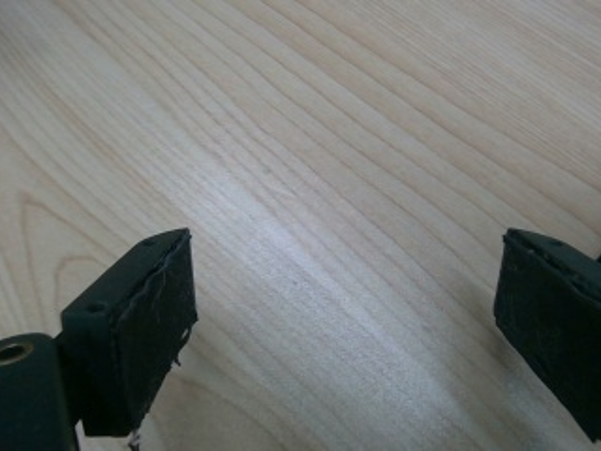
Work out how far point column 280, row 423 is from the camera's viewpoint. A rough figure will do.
103 millimetres
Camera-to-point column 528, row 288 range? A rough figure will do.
79 millimetres
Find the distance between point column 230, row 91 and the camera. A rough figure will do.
156 millimetres
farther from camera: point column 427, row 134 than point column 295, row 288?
yes
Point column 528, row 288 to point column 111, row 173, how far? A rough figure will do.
130 millimetres
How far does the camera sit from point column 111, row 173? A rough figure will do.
142 millimetres
